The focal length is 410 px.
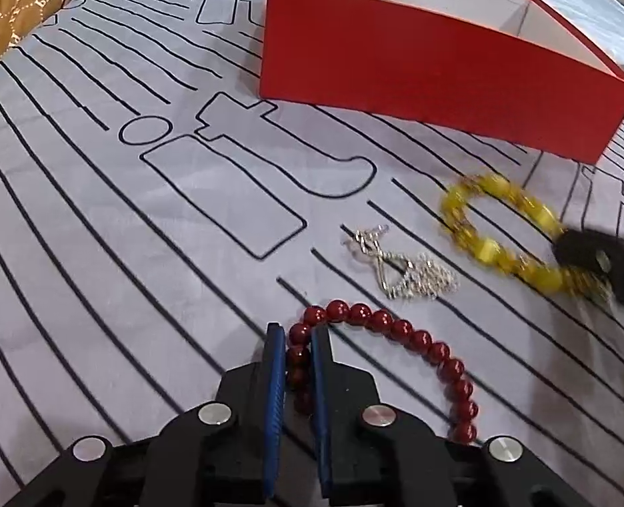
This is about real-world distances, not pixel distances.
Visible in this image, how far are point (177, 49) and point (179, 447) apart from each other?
0.789 ft

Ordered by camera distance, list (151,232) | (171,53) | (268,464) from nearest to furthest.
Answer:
(268,464), (151,232), (171,53)

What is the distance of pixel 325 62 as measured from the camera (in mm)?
188

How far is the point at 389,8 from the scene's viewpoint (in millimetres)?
161

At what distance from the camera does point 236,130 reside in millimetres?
188

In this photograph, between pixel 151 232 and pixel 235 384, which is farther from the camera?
pixel 151 232

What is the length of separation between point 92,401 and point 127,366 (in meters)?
0.02

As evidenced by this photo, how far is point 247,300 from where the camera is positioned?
13.6 centimetres

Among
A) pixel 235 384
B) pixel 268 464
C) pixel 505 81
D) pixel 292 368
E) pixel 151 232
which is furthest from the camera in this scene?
pixel 505 81

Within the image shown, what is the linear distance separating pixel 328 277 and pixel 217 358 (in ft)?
0.16

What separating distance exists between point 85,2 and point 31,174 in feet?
0.79

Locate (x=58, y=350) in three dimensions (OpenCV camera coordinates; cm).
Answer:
(-8.2, 3.3, 11.2)

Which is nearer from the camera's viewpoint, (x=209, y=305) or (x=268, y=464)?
(x=268, y=464)

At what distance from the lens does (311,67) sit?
0.624 feet

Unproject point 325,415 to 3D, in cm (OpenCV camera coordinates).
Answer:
(0.3, 3.4, 8.2)

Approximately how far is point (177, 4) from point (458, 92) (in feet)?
0.78

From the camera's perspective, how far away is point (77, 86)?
192 millimetres

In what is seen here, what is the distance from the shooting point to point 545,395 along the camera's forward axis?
129 mm

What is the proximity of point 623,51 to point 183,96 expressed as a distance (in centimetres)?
54.2

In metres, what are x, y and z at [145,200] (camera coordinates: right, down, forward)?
(-0.066, -0.020, 0.152)

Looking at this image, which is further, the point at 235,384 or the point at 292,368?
the point at 292,368

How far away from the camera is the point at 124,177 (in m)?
0.16

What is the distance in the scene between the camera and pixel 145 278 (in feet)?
0.44
